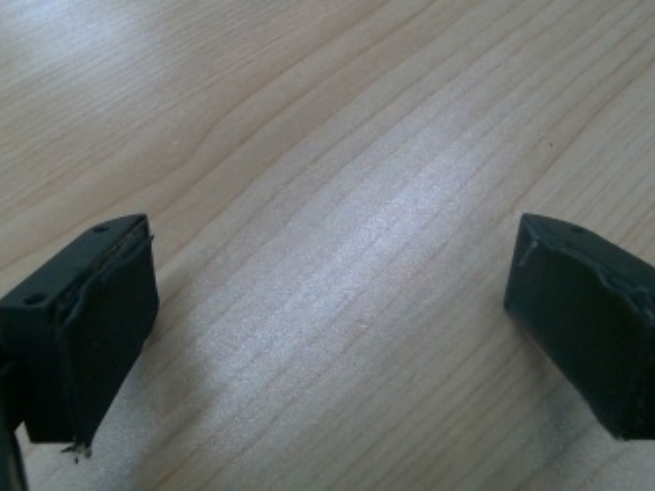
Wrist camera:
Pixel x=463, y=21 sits 0.15 m from the camera.
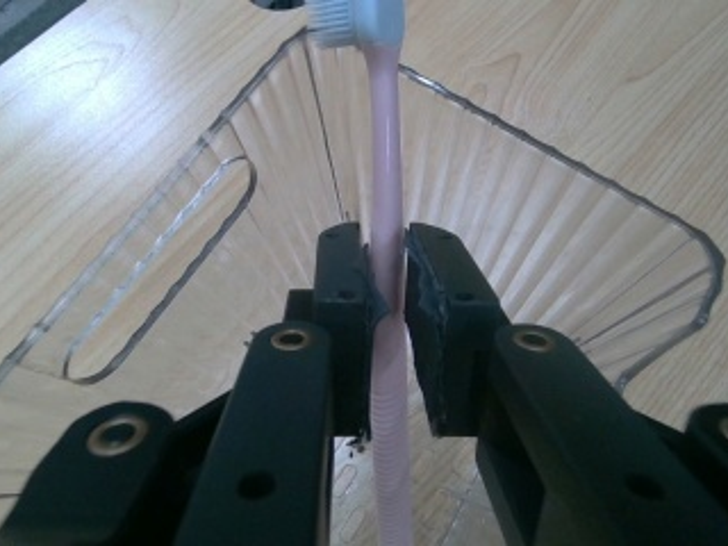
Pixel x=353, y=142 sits 0.23 m from the camera.
